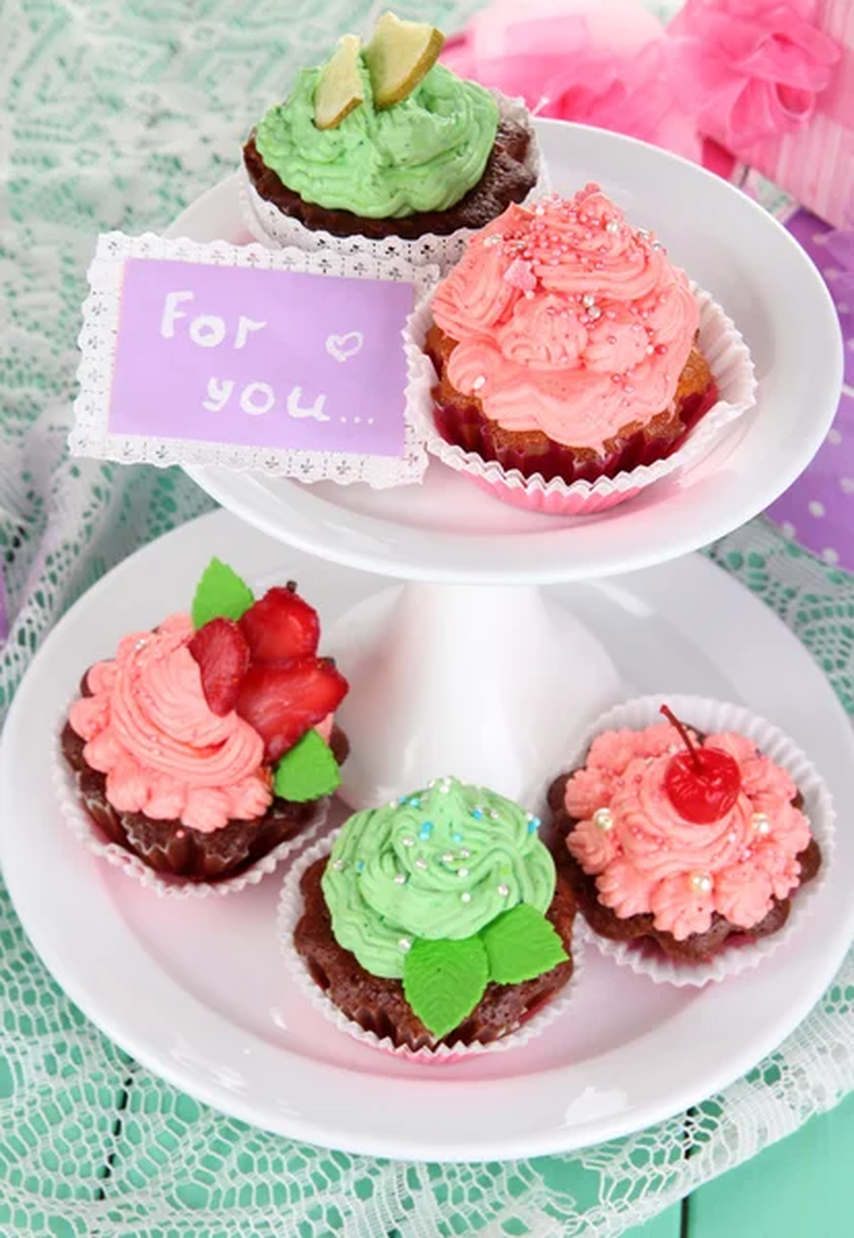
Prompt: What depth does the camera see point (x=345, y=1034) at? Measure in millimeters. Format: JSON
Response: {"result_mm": 609}

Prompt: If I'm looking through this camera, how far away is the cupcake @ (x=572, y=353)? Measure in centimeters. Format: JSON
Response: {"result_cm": 51.7}

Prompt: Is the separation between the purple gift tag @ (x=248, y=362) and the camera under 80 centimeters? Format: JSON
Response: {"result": true}

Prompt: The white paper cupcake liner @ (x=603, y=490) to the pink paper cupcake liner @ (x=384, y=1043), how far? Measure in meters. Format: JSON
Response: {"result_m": 0.149}

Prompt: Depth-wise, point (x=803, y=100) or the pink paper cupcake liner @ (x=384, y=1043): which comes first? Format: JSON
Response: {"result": "pink paper cupcake liner @ (x=384, y=1043)"}

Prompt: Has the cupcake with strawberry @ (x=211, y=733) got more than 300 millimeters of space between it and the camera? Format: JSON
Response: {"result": true}

